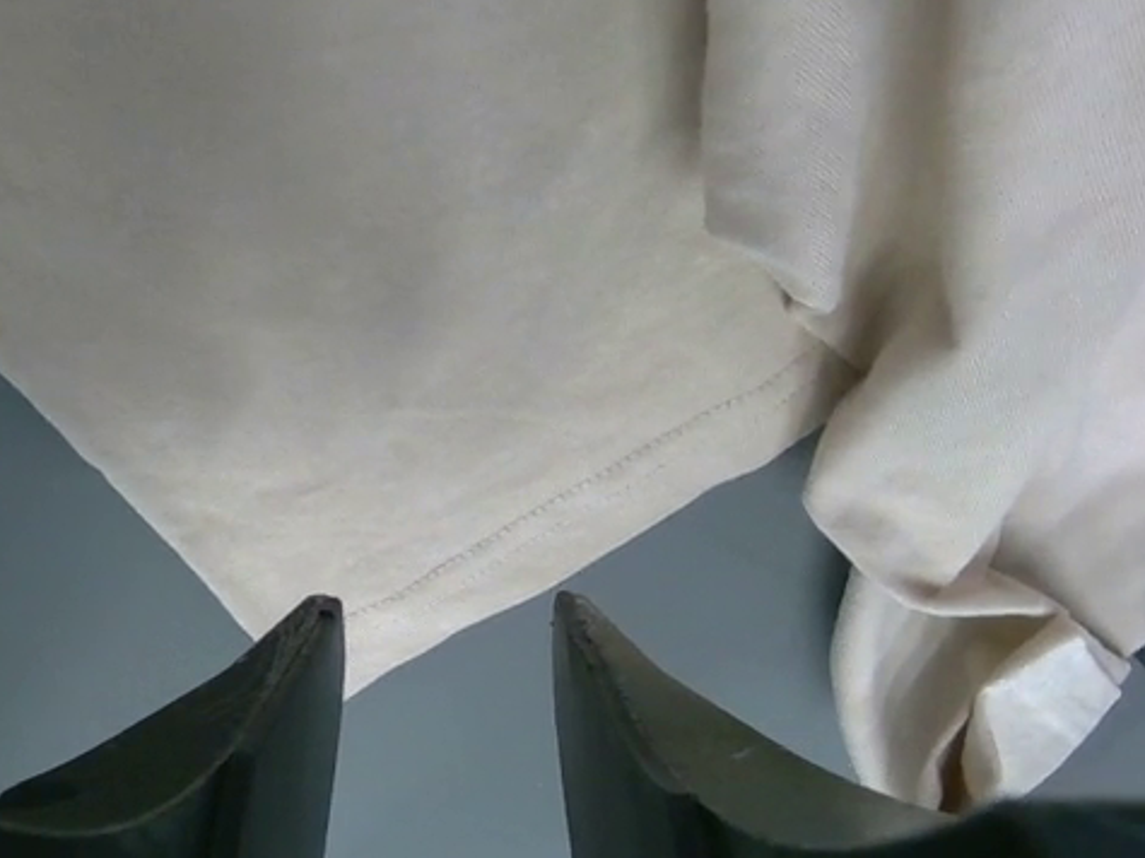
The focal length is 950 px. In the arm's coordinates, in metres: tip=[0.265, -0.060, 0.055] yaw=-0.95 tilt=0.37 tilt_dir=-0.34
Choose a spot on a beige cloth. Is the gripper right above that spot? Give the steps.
Beige cloth: pixel (316, 210)
Spot straight below the gripper: (379, 467)
Error right in the picture ≈ -0.008 m
Error up in the picture ≈ 0.052 m
Picture right, in the arm's axes = (cos(yaw), sin(yaw)) = (cos(-0.95), sin(-0.95)) = (0.582, -0.813)
Picture up, in the arm's axes = (-sin(yaw), cos(yaw)) = (0.813, 0.582)
Move = error right · picture right + error up · picture up = -0.008 · (0.582, -0.813) + 0.052 · (0.813, 0.582) = (0.038, 0.037) m
Target = tip + move = (0.265, -0.060) + (0.038, 0.037) = (0.303, -0.023) m
Length of the move = √(0.038² + 0.037²) = 0.053 m
Lined up (within 0.02 m)? 0.053 ≥ 0.02, so no
